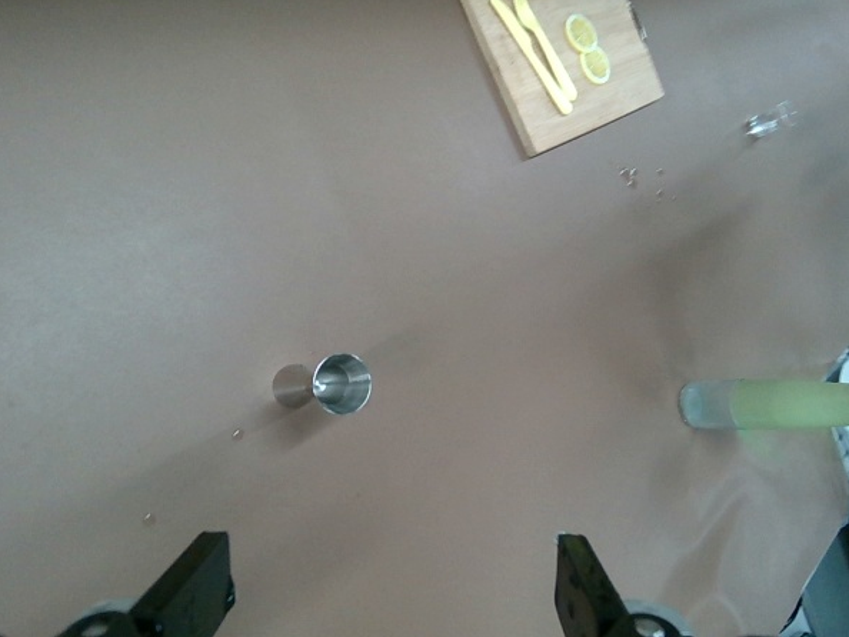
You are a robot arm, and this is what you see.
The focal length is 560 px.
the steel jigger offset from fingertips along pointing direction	26.7 cm
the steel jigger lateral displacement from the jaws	6.6 cm to the left
